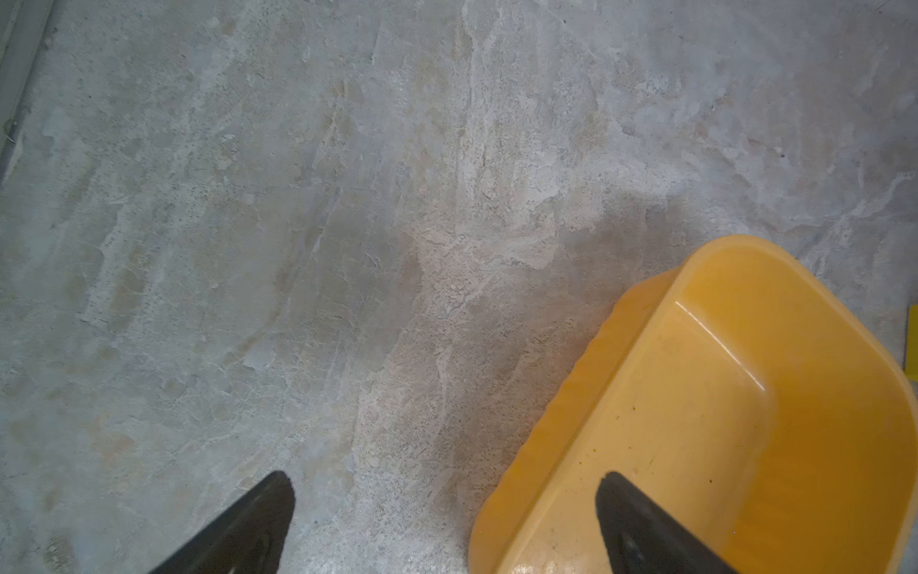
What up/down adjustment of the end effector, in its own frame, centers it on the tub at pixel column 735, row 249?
up: 3.4 centimeters
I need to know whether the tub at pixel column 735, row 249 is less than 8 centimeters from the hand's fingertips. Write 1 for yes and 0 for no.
0
